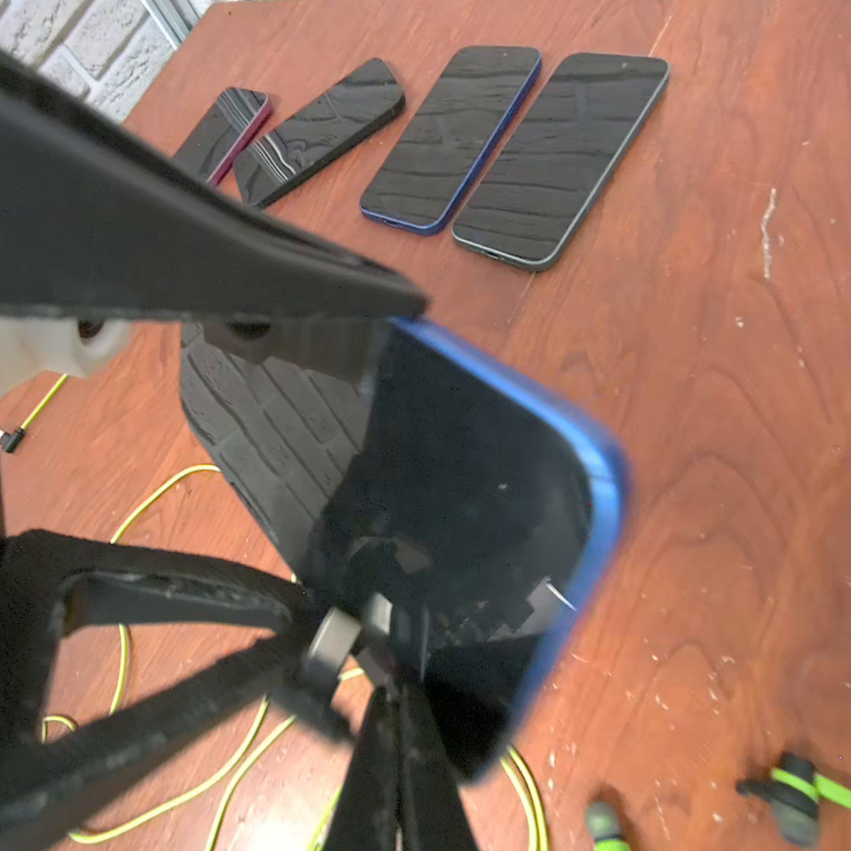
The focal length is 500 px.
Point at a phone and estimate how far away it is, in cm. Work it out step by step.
Pixel: (433, 164)
Opposite edges: (393, 226), (509, 47)
Span in the image = √((509 - 393)² + (226 - 47)²) = 213 px
Real span ≈ 14.9 cm
Depth = focal length × real span / span in the image = 500 × 14.9 / 213 = 35.0 cm
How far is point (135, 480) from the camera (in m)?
0.326
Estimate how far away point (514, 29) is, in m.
0.364
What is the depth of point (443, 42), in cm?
38.7
